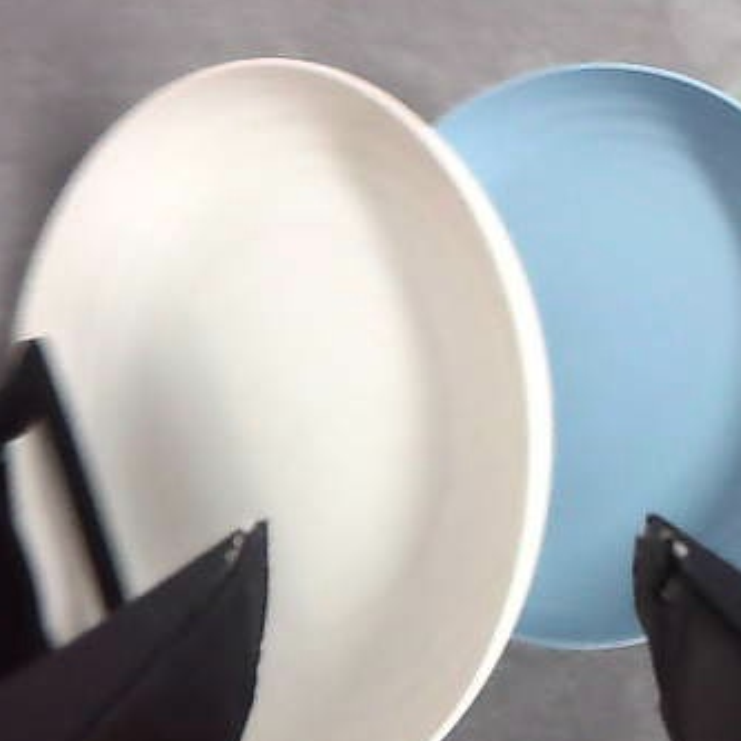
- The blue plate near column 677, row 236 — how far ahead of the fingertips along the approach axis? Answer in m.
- 0.235 meters
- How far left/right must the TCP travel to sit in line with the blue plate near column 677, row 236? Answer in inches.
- 3.1 inches right
